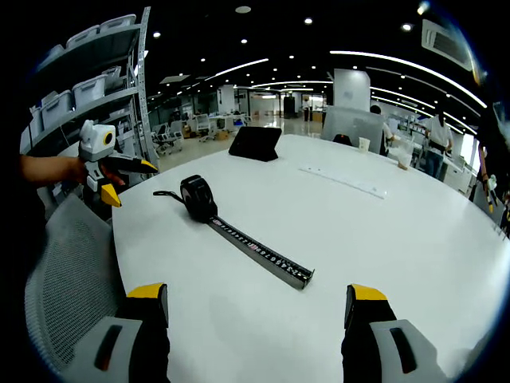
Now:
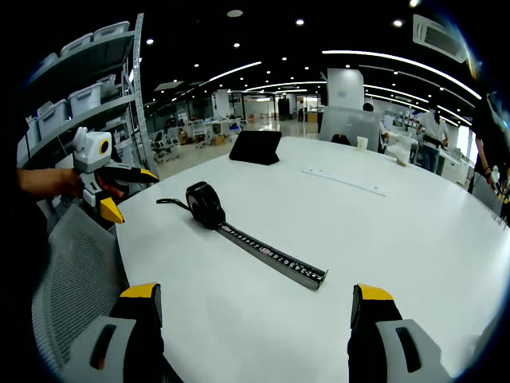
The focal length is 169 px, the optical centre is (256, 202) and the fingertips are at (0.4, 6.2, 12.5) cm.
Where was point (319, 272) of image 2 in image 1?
[305, 271]
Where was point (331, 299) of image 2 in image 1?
[319, 299]
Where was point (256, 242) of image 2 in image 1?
[244, 237]
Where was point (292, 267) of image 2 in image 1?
[278, 265]
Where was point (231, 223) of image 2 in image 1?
[222, 217]
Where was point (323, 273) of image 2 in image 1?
[309, 272]
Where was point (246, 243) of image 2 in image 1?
[235, 238]
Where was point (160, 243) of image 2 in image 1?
[154, 235]
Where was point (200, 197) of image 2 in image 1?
[193, 190]
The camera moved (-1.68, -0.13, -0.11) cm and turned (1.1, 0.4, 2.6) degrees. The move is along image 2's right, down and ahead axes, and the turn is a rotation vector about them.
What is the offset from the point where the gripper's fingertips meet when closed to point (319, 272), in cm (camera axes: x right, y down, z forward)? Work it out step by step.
In image 1: (305, 271)
Lens distortion: too large to triangulate
Estimated depth ≈ 21.0 cm
Right of the camera ≈ 8.8 cm
Down from the camera ≈ 9.7 cm
Offset = (right, down, depth) - fingertips = (8.8, 9.7, 21.0) - (0.4, 6.2, 12.5) = (8.4, 3.5, 8.5) cm
If I closed now, would that point be between the fingertips? no
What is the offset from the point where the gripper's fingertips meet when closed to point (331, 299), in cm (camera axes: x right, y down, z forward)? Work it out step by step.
In image 1: (319, 299)
Lens distortion: too large to triangulate
Estimated depth ≈ 18.3 cm
Right of the camera ≈ 9.9 cm
Down from the camera ≈ 12.9 cm
Offset = (right, down, depth) - fingertips = (9.9, 12.9, 18.3) - (0.4, 6.2, 12.5) = (9.5, 6.7, 5.8) cm
If I closed now, would that point be between the fingertips? no
